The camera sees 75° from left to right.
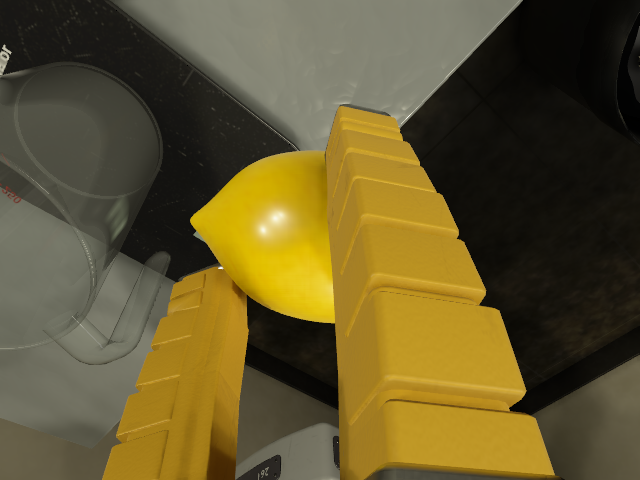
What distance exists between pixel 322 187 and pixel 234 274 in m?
0.039

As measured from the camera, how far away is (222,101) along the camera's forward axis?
0.286 m

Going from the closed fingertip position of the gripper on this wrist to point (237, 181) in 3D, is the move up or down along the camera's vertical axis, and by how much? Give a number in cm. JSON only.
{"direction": "up", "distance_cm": 2.4}

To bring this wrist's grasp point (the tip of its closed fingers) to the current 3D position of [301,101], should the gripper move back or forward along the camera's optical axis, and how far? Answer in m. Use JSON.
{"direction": "forward", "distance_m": 0.164}

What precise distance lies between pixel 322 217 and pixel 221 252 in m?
0.035

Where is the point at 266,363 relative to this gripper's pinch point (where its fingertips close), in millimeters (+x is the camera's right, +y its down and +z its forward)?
(-220, 500, 1553)

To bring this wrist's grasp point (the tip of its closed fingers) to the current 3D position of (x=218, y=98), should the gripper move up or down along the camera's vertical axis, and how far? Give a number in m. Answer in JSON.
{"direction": "up", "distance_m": 0.104}

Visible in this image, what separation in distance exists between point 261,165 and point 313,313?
0.048 meters

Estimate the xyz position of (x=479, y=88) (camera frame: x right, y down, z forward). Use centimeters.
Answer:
(45.0, -42.7, 116.7)

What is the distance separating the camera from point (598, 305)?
65.19 inches

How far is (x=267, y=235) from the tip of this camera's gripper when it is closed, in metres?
0.030

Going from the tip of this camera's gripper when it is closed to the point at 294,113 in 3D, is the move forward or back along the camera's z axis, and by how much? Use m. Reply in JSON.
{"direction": "forward", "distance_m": 0.169}

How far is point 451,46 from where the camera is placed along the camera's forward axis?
28.8 centimetres

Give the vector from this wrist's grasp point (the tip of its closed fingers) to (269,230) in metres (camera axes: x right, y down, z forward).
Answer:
(-0.016, -0.009, -0.024)

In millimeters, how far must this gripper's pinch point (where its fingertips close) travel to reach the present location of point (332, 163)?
48

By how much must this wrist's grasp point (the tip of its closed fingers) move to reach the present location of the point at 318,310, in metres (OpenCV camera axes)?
(-0.002, 0.015, -0.015)

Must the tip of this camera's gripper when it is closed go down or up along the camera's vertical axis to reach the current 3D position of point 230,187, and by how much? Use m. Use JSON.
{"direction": "up", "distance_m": 0.023}

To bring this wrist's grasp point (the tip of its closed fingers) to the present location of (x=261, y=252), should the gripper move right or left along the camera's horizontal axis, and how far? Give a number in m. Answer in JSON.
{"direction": "left", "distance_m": 0.018}

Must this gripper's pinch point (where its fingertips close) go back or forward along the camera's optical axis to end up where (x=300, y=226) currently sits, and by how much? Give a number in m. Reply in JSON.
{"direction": "back", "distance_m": 0.025}

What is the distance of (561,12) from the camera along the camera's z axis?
865 millimetres
